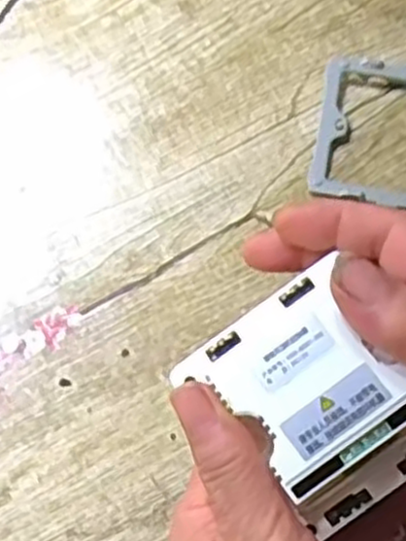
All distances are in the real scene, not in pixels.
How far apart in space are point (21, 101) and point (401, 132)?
0.684 ft

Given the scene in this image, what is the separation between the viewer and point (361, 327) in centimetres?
25.4

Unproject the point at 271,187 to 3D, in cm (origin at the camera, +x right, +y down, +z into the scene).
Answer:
(3.6, -4.3, 40.0)

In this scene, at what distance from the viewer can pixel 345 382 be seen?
260mm

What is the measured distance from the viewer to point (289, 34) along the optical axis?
44.1 cm

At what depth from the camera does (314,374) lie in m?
0.26

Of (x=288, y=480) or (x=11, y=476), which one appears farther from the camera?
(x=11, y=476)

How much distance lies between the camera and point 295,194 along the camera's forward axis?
39.8 centimetres

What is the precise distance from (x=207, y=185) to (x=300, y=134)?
6.0 centimetres

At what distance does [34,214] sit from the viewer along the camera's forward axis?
395 mm

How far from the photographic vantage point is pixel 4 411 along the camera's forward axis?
13.83 inches

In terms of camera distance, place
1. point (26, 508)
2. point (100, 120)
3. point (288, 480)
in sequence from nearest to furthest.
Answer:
1. point (288, 480)
2. point (26, 508)
3. point (100, 120)

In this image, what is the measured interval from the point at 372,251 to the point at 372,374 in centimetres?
5.4

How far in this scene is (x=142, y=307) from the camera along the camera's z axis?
0.37m

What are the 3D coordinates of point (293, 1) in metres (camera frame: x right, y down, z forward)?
(0.052, -0.154, 0.451)

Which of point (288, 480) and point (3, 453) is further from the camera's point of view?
point (3, 453)

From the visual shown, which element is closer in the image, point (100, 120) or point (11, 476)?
point (11, 476)

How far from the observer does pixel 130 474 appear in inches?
13.38

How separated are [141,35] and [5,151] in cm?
10.3

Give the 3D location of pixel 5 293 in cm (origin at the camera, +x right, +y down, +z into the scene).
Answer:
(-9.9, 1.2, 37.4)

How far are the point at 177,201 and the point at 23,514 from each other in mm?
174

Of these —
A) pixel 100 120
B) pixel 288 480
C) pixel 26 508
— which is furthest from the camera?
pixel 100 120

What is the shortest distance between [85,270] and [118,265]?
0.02 m
